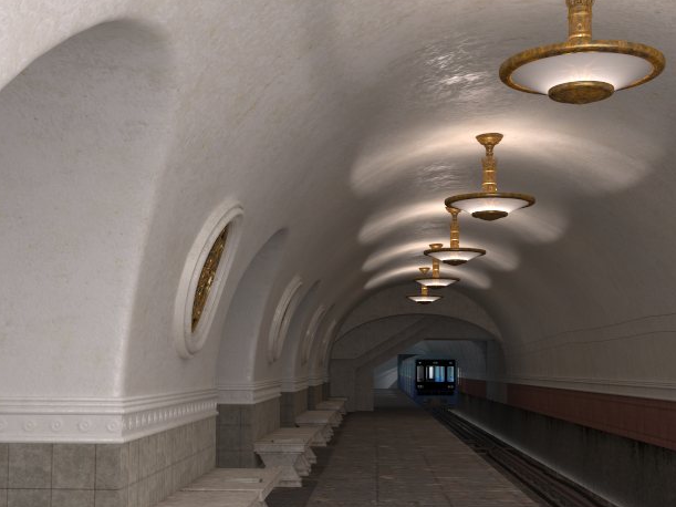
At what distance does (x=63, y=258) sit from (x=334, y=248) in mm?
9418

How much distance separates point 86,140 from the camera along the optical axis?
5152mm

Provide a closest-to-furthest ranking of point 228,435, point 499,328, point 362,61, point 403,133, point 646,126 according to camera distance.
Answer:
point 362,61 → point 646,126 → point 403,133 → point 228,435 → point 499,328

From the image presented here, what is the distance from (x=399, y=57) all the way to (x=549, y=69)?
180 centimetres

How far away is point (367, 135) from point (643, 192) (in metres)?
3.69

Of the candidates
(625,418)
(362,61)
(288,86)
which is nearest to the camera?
(288,86)

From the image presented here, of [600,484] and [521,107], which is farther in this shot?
[600,484]

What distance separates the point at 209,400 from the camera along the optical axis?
8480mm

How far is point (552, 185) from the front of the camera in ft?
42.7

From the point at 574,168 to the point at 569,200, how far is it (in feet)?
5.32

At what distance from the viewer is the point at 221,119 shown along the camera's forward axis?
5.82 m

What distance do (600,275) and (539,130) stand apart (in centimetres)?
554

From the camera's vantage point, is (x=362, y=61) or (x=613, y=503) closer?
(x=362, y=61)

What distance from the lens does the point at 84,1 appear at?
3.50 metres

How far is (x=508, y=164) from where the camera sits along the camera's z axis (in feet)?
41.0

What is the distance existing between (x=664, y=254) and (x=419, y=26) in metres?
6.51

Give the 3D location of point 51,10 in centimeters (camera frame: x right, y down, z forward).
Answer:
(-95, -81, 331)

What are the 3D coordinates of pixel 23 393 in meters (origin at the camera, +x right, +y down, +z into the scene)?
(-1.79, 0.80, 5.58)

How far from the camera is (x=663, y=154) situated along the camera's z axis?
9.87 meters

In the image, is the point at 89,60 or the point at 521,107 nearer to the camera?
the point at 89,60

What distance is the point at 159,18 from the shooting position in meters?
4.18

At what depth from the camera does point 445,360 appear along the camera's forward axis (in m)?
46.8

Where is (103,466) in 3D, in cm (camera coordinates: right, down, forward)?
(-133, 121, 550)
